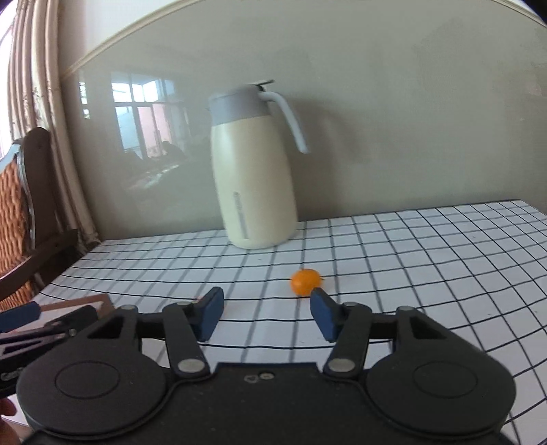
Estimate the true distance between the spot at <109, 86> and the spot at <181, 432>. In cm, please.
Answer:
about 73.5 cm
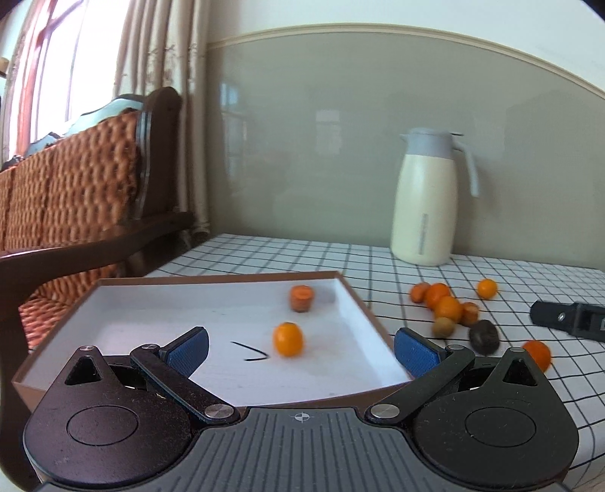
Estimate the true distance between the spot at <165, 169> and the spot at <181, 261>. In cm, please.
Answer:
about 26.7 cm
